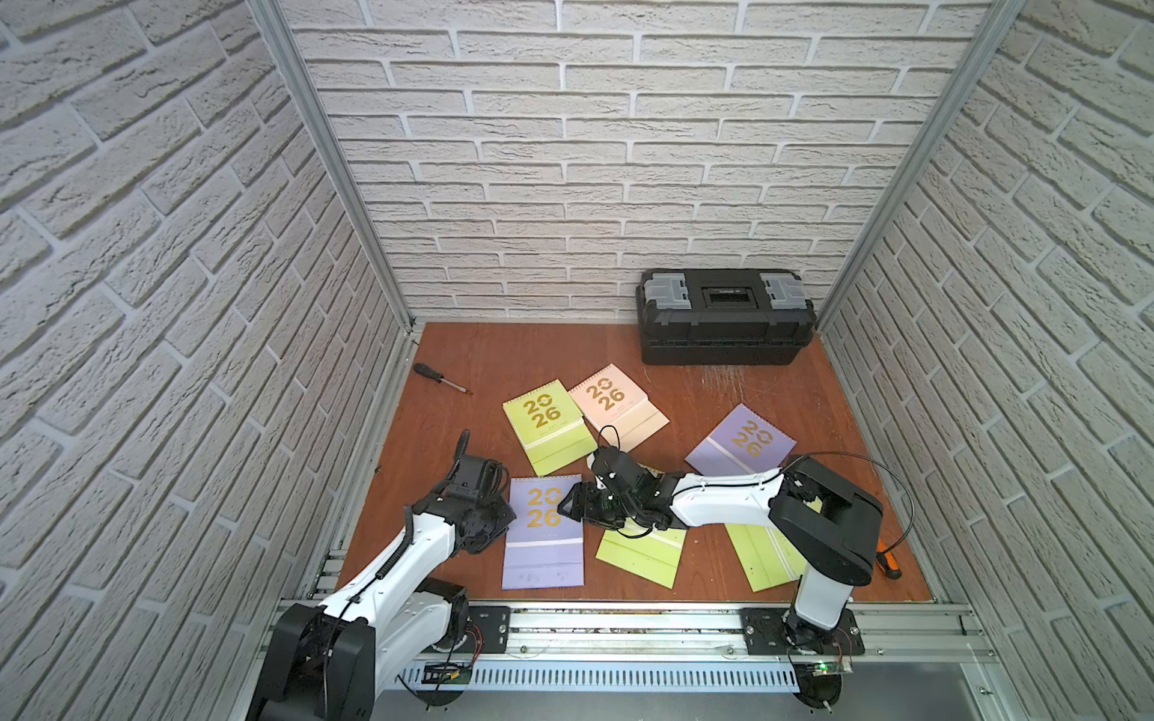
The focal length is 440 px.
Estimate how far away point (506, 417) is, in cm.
102.8
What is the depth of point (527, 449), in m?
0.979
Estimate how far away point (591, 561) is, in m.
0.836
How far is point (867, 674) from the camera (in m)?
0.716
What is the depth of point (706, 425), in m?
1.026
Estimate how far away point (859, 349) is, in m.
1.111
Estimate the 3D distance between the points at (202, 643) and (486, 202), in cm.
91.8
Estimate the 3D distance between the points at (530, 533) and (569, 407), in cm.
29.7
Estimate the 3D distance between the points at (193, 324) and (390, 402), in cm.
51.5
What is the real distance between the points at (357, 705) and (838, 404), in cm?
107.5
